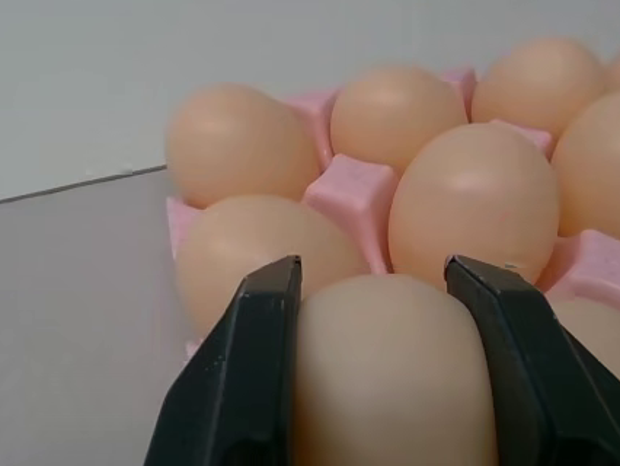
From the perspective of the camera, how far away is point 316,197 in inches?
5.62

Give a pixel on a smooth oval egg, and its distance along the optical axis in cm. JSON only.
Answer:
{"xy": [390, 405], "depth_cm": 6.9}

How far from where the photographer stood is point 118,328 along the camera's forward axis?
0.505ft

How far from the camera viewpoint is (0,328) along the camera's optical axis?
0.506ft

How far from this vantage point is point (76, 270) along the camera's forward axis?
0.170 m

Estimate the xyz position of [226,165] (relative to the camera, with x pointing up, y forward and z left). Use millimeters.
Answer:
(17, 146, 21)

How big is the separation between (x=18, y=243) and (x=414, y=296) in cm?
14.0

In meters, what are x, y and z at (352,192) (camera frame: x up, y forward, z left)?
(0.010, 0.142, -0.011)

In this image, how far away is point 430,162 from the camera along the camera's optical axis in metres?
0.131

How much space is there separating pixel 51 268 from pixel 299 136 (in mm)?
84

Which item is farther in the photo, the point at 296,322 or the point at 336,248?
the point at 336,248

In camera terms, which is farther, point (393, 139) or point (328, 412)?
point (393, 139)

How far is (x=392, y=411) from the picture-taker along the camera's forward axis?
69 mm

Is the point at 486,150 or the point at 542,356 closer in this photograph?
the point at 542,356

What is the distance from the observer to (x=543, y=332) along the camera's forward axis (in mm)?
74

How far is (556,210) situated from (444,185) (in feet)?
0.090

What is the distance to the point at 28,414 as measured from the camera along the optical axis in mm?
136

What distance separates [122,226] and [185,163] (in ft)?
0.150
